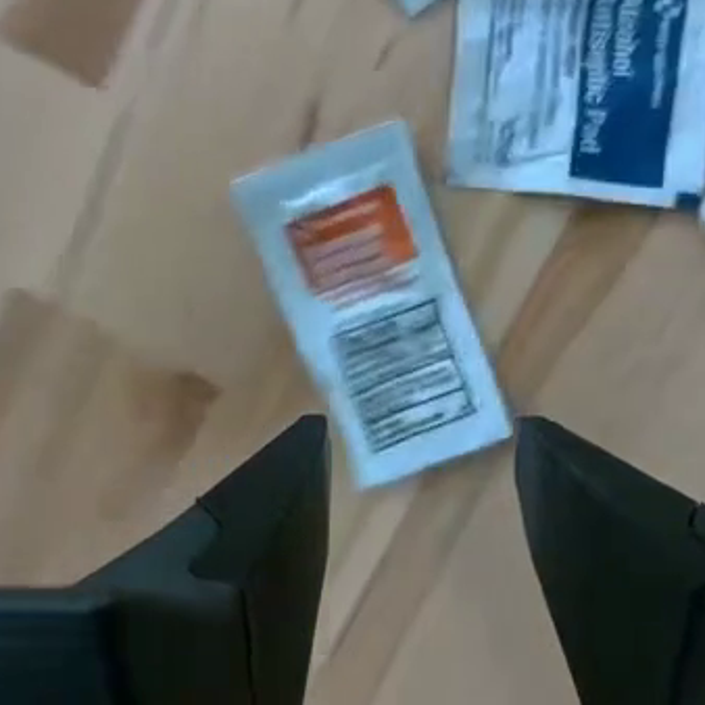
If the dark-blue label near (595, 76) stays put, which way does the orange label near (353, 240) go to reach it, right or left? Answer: Right.
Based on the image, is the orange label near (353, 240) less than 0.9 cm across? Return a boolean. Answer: False
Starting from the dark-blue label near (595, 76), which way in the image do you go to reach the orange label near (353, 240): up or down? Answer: Down.
